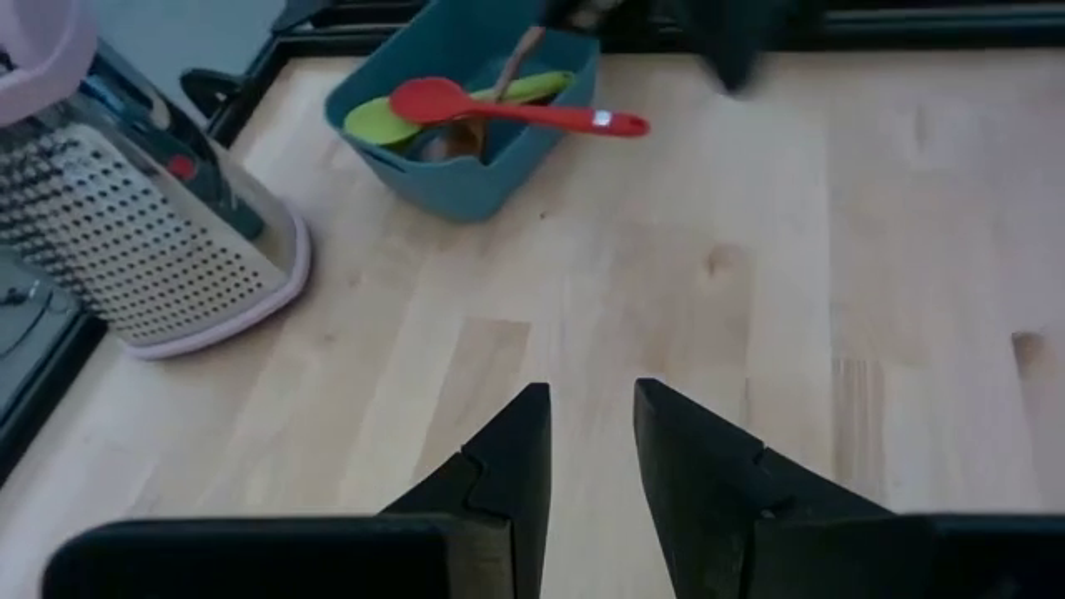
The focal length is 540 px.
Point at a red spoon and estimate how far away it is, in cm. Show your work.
Position in the image: (430, 100)
Endpoints: (390, 98), (612, 112)
Apparent size = sqrt((612 - 390)**2 + (112 - 98)**2) = 222 px
Real size ~ 18.4 cm
Distance from the camera = focal length * real size / apparent size = 540 * 18.4 / 222 = 44.8 cm
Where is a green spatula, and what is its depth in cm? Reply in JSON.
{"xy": [375, 123], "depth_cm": 41.1}
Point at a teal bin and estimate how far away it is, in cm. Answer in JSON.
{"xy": [456, 42], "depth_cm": 48.0}
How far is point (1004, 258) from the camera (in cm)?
33.0
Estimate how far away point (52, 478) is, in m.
0.377
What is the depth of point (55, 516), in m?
0.361
